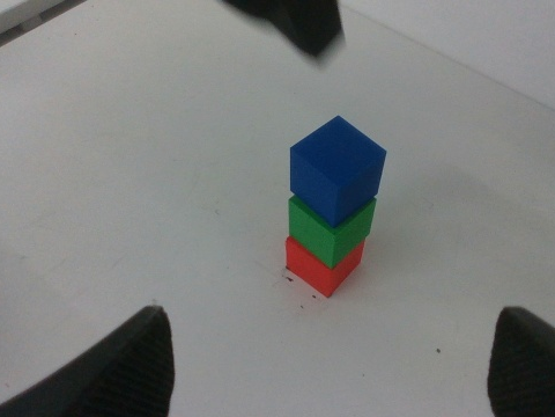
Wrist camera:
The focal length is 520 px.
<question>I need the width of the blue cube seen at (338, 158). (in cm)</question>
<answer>6.8 centimeters</answer>
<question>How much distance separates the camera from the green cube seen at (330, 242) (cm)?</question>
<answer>It's about 39.5 centimeters away.</answer>
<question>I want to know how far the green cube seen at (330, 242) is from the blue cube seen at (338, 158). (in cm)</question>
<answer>The distance is about 6.9 centimeters.</answer>
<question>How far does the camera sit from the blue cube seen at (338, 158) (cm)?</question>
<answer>Somewhere near 36.3 centimeters.</answer>
